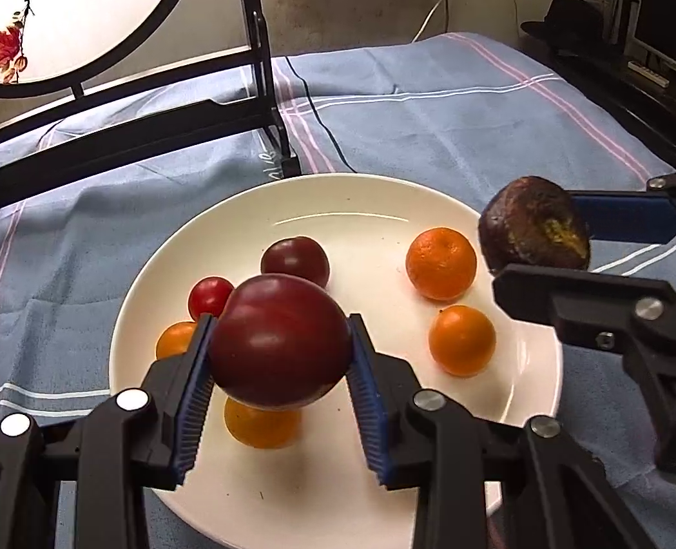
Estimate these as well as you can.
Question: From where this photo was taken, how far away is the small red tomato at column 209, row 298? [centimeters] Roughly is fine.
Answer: 22 cm.

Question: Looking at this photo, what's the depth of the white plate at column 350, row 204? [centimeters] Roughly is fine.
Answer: 29 cm.

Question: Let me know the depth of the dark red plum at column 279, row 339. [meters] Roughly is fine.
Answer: 0.09 m.

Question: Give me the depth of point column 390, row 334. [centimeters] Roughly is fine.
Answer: 24 cm.

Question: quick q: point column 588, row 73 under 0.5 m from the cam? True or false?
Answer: False.

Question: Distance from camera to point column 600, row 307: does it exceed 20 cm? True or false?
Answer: False.

